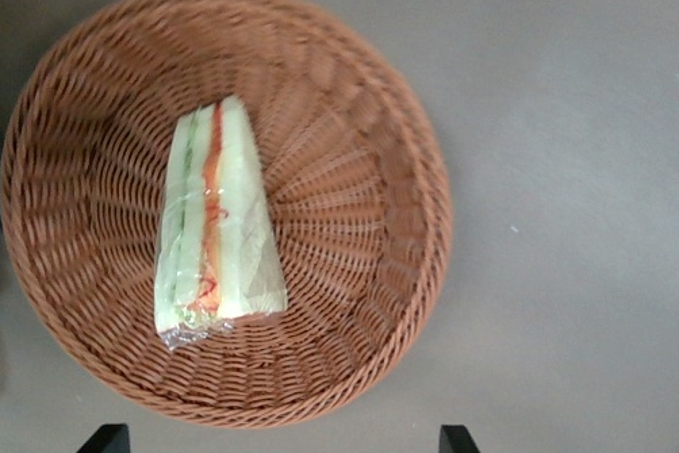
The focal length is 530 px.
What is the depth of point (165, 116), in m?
0.354
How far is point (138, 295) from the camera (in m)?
0.400
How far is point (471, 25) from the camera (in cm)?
33.7
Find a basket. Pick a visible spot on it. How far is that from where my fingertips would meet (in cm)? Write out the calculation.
Where the fingertips would meet: at (289, 431), depth ~ 16.3 cm
Basket: at (392, 203), depth ~ 35.7 cm
Forward = object depth - fingertip depth = 35.7 - 16.3 = 19.4 cm
Right of the fingertips ~ 5.6 cm
Down from the fingertips ~ -9.3 cm
Straight-line distance = sqrt(forward**2 + right**2 + down**2) = sqrt(19.4**2 + 5.6**2 + (-9.3)**2) = 22.2 cm
